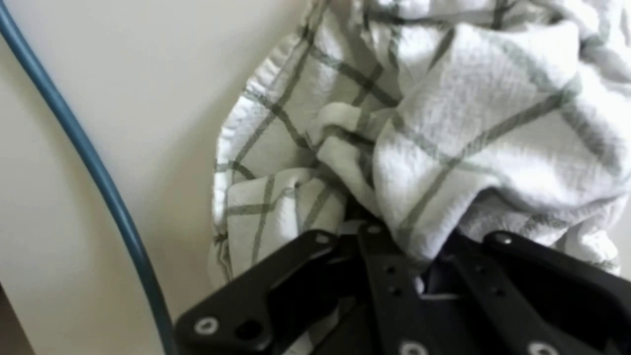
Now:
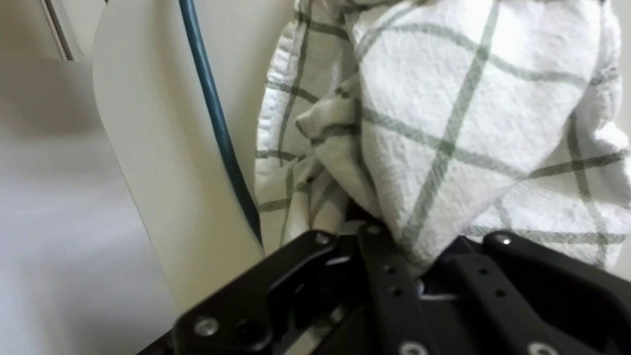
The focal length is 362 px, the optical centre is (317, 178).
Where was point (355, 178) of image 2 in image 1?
moved
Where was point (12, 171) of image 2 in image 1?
out of view
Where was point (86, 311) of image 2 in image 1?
out of view
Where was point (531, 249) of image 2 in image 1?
on the gripper
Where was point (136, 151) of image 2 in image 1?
out of view
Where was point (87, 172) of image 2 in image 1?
out of view
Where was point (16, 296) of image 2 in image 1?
out of view
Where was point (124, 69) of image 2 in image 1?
out of view
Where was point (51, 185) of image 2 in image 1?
out of view
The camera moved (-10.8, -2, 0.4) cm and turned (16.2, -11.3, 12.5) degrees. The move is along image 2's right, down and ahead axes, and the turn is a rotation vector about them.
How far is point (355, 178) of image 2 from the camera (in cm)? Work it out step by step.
Same point in image 1: it moved, so can't triangulate
Depth: about 13.7 cm
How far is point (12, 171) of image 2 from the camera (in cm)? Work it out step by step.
Same point in image 1: out of view, so can't triangulate
Depth: about 63.1 cm
